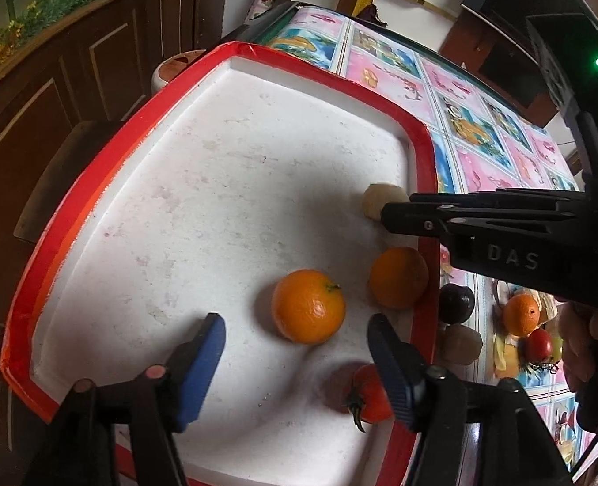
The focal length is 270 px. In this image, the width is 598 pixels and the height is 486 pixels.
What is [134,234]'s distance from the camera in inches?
5.07

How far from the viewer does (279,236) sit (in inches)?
6.06

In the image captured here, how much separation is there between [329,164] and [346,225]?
0.165ft

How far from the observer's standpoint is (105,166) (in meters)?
0.118

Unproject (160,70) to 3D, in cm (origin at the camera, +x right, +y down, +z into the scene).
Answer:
(-37.2, -46.9, 55.7)

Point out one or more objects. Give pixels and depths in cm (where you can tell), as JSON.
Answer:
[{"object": "red tomato", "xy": [366, 394], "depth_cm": 10.5}, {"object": "small red fruit", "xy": [539, 343]}, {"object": "orange", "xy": [308, 306], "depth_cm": 11.0}, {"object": "pale yellowish fruit", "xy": [377, 204], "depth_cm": 16.8}, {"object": "tan round fruit", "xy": [463, 343], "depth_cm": 13.4}, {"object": "dark plum", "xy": [456, 304], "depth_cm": 14.8}]

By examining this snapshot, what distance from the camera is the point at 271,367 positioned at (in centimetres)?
12.2

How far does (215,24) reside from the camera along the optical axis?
1086 millimetres

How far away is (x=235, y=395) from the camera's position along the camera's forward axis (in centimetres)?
11.1

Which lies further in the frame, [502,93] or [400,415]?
[502,93]

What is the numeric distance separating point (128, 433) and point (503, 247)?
170 millimetres

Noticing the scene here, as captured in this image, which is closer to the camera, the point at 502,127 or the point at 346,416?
the point at 346,416

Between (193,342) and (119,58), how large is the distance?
116.0 cm

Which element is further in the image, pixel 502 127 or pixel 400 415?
pixel 502 127

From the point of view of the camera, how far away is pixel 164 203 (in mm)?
142

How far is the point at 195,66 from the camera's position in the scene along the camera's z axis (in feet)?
0.531

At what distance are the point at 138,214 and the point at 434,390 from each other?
0.160 meters

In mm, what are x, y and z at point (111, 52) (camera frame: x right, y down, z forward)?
(-678, -696, 623)
